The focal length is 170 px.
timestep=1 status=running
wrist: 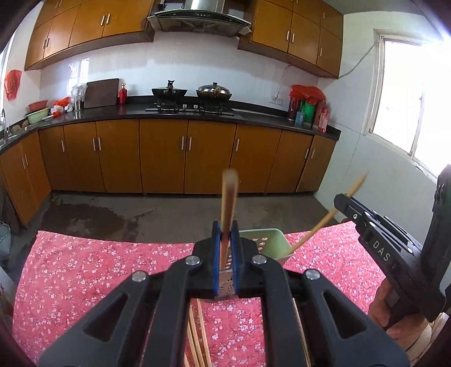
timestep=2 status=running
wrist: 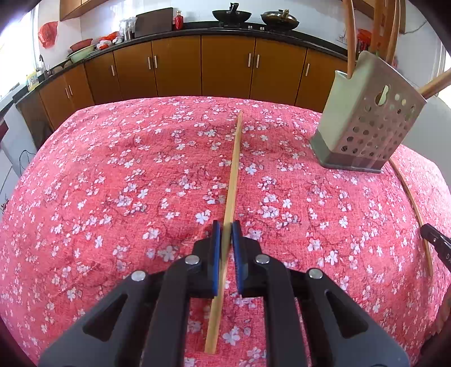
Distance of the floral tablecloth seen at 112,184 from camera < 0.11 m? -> no
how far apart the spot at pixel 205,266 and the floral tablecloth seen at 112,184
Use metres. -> 0.13 m
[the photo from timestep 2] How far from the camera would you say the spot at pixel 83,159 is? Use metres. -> 0.17 m
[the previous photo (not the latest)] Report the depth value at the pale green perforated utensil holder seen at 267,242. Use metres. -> 0.29 m
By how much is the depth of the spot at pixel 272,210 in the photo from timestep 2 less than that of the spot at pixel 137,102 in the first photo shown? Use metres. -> 1.34 m
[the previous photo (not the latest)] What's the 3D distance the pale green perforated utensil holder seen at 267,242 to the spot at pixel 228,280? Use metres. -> 0.10 m
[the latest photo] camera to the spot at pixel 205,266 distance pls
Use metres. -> 0.08 m
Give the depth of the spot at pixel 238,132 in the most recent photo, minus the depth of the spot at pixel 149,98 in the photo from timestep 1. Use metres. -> -1.30 m
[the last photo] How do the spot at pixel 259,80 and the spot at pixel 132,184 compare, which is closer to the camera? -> the spot at pixel 132,184
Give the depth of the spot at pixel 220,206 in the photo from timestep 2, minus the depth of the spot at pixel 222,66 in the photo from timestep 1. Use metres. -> -1.37 m
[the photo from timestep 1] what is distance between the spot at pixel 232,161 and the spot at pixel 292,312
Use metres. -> 1.46 m
